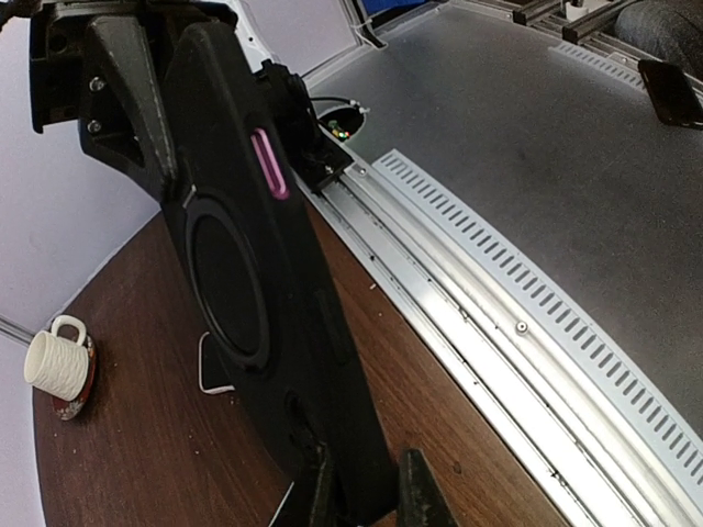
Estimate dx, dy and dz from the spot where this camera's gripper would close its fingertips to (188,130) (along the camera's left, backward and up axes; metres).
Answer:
(0.052, -0.001, 0.095)

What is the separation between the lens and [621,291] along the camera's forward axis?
0.928 feet

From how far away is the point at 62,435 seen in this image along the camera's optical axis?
448 millimetres

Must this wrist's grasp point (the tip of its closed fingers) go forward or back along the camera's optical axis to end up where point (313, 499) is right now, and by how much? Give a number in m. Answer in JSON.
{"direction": "back", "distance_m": 0.026}

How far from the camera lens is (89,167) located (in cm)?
53.1

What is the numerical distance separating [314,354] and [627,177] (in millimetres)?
413

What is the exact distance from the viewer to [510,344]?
303mm

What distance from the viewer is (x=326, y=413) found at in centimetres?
8.4

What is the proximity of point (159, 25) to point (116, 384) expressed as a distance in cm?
50.9

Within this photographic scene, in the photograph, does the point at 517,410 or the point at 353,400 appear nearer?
the point at 353,400

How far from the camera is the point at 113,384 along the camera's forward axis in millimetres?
451

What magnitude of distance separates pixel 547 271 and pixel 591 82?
32.2cm

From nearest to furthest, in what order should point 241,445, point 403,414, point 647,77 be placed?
1. point 403,414
2. point 241,445
3. point 647,77

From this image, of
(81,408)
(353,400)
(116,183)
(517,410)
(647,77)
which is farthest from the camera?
(116,183)

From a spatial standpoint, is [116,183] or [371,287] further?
[116,183]

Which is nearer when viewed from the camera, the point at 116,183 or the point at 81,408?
the point at 81,408

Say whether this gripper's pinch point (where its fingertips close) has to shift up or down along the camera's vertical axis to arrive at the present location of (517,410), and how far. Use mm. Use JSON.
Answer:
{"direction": "down", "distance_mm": 59}

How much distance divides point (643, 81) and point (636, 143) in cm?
14.7

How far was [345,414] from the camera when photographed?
8.3 centimetres

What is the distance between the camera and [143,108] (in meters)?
0.10

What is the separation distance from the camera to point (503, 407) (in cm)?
28.0

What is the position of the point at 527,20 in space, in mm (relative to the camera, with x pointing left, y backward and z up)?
(-299, -512, 458)

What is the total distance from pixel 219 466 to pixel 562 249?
41.6 cm

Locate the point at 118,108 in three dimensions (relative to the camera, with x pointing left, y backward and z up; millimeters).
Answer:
(102, -120, 69)

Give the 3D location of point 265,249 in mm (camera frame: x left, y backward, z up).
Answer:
(23, -84, 6)

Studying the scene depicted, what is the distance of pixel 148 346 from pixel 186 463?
18.6cm

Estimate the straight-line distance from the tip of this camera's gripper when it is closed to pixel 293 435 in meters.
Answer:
0.03
